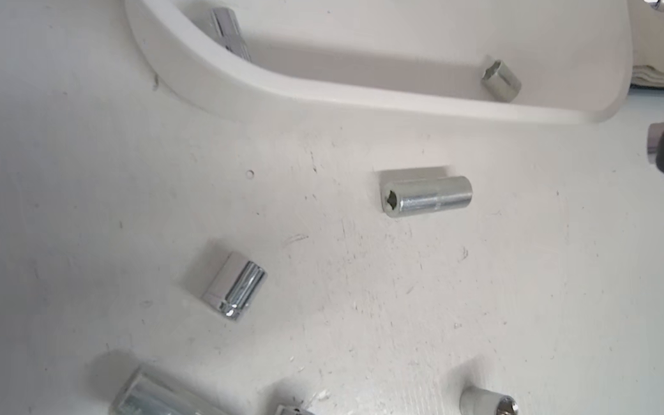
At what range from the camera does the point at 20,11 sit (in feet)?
0.507

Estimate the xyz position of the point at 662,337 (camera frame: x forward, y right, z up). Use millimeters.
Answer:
(319, 259, -95)

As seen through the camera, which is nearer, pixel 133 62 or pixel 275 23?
pixel 133 62

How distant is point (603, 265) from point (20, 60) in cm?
34.2

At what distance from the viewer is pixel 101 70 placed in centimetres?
16.4

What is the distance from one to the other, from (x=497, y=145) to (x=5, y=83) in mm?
235

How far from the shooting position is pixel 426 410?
212 mm

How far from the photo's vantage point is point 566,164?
0.286 meters

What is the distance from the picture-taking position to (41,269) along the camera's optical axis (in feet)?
0.489

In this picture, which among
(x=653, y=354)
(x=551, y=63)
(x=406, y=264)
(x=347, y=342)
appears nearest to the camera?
(x=347, y=342)

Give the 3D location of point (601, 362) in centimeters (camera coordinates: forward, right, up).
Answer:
(28.2, 18.5, -9.9)

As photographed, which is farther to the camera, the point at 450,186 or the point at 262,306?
the point at 450,186

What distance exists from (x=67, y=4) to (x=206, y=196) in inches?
3.17

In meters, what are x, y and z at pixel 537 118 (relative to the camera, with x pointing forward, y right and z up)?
(0.175, 0.087, 0.035)

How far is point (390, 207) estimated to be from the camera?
0.682 ft

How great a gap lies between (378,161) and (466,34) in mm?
111

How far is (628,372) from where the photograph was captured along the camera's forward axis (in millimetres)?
294

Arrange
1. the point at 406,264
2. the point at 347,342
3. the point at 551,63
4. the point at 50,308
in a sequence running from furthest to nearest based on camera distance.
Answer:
the point at 551,63
the point at 406,264
the point at 347,342
the point at 50,308

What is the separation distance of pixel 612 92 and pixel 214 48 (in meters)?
0.200

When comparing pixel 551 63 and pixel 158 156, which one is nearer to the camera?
pixel 158 156

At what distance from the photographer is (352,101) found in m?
0.133

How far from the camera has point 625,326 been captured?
11.76 inches

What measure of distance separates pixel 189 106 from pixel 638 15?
14.12 inches
